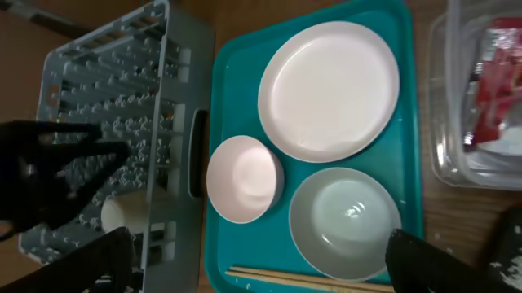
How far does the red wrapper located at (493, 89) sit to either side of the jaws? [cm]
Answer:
I'd say 21.8 centimeters right.
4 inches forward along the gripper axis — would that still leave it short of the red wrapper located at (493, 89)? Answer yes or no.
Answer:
Yes.
